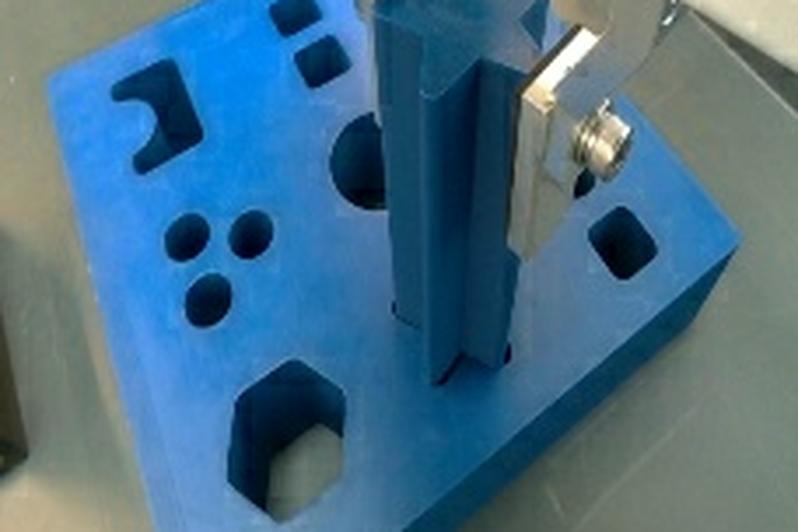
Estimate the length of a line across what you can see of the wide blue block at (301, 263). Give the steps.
True size ≈ 24.4 cm
Opposite edges: (112, 45), (497, 489)
Size in pixels = sqrt((497 - 112)^2 + (489 - 45)^2) = 588 px
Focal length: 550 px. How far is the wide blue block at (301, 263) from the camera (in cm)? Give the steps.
Depth = focal length * true size / size in pixels = 550 * 24.4 / 588 = 22.8 cm
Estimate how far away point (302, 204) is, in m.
0.231
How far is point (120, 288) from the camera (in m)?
0.214
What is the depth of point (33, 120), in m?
0.316
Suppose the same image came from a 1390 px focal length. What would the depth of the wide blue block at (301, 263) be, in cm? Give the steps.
Depth = focal length * true size / size in pixels = 1390 * 24.4 / 588 = 57.7 cm
